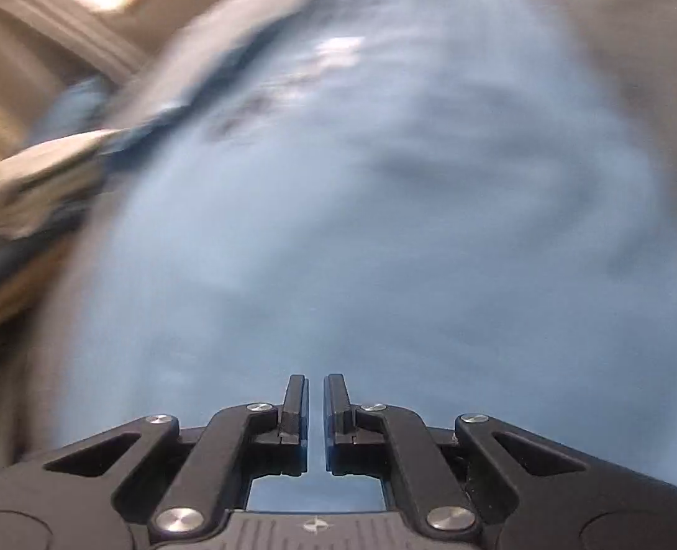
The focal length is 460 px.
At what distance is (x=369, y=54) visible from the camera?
1.114ft

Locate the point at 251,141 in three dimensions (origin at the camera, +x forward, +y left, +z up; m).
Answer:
(0.394, 0.076, 0.118)

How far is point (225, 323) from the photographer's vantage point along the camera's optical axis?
291 millimetres

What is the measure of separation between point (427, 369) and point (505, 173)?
0.099 m

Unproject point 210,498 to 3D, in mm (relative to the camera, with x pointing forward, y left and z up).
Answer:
(60, 18, -32)

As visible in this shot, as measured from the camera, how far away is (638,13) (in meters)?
0.194

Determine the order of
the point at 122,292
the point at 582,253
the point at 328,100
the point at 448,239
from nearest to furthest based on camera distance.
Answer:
1. the point at 582,253
2. the point at 448,239
3. the point at 328,100
4. the point at 122,292

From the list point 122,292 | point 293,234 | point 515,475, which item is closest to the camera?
point 515,475

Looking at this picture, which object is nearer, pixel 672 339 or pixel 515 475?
pixel 515 475

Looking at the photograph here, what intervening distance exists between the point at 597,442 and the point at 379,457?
0.091 m

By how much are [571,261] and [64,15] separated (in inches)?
71.71

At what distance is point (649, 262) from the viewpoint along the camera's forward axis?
146 millimetres

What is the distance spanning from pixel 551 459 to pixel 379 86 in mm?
286

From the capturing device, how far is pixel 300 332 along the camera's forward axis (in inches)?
9.61

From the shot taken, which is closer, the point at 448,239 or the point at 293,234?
the point at 448,239

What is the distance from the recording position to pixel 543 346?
0.161 metres

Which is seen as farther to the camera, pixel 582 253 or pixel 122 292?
pixel 122 292

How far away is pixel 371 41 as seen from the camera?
0.349 m

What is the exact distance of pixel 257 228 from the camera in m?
0.318

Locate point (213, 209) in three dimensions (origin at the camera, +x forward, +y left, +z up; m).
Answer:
(0.376, 0.104, 0.055)

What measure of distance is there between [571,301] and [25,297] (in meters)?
0.707

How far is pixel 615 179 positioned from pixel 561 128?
42 mm

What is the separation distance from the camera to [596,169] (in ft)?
0.580
